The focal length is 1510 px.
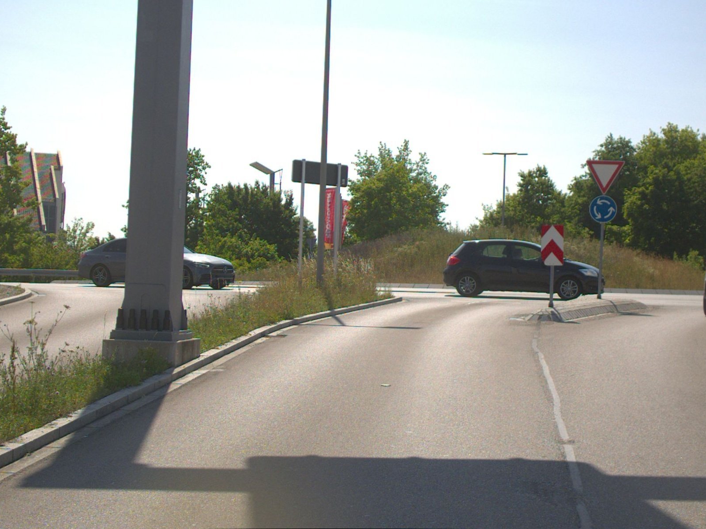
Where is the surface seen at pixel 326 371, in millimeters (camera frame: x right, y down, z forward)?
(-292, 1177, 16705)

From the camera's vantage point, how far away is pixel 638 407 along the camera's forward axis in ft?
44.4

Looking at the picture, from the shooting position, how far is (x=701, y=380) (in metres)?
16.1

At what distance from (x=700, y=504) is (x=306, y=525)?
2.36 m

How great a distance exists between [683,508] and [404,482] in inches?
68.7

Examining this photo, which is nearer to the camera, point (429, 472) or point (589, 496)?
point (589, 496)

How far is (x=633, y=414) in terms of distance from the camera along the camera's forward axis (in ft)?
42.6

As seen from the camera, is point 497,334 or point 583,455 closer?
point 583,455

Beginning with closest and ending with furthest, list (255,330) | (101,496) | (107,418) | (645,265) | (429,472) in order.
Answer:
(101,496) < (429,472) < (107,418) < (255,330) < (645,265)

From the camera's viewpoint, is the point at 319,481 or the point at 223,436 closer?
the point at 319,481

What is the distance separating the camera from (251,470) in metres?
9.87

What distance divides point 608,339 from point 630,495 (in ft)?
43.7

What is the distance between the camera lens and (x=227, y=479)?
374 inches

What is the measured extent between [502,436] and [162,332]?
5.89m

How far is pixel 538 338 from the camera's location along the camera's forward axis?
72.5 ft

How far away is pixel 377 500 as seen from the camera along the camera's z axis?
8.77 m

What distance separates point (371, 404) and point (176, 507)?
518cm

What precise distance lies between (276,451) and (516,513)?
2.73 meters

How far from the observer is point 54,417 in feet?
37.8

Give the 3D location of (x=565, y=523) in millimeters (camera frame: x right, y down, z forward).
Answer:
(1135, 1380, 8114)

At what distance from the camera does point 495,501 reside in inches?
345

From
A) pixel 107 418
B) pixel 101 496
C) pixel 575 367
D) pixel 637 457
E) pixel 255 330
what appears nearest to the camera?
pixel 101 496

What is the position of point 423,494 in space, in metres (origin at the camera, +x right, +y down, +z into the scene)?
(0.42, 1.35, 8.96)
